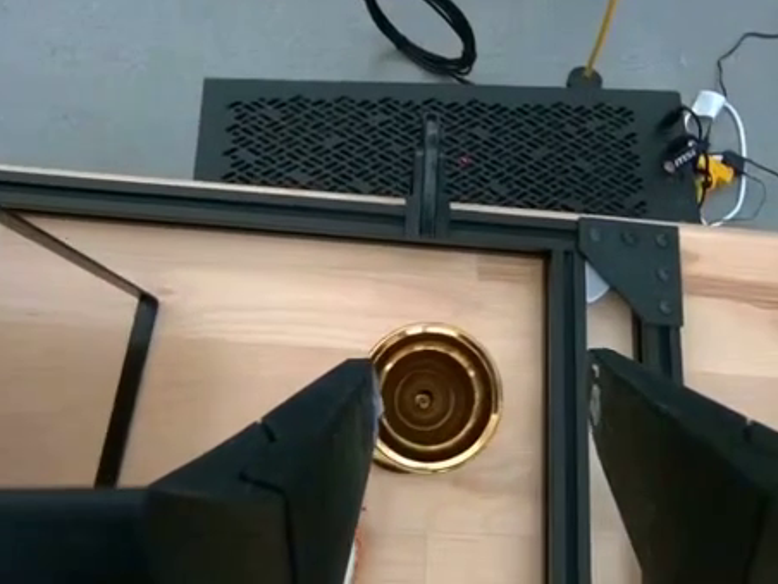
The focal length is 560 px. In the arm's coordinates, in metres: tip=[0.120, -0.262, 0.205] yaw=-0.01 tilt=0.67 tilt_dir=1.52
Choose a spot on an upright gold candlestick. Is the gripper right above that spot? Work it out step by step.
Upright gold candlestick: pixel (432, 398)
Going straight down, the gripper lands at: (432, 430)
Error right in the picture ~ 0.000 m
Error up in the picture ~ 0.017 m
Picture right, in the arm's axes = (cos(yaw), sin(yaw)) = (cos(-0.01), sin(-0.01)) = (1.000, -0.010)
Picture up, in the arm's axes = (-sin(yaw), cos(yaw)) = (0.010, 1.000)
Move = error right * picture right + error up * picture up = 0.000 * (1.000, -0.010) + 0.017 * (0.010, 1.000) = (0.000, 0.017) m
Goal = tip + move = (0.120, -0.262) + (0.000, 0.017) = (0.120, -0.245) m
Distance to move = sqrt(0.000**2 + 0.017**2) = 0.017 m
Lined up (within 0.02 m)? 0.017 < 0.02, so yes
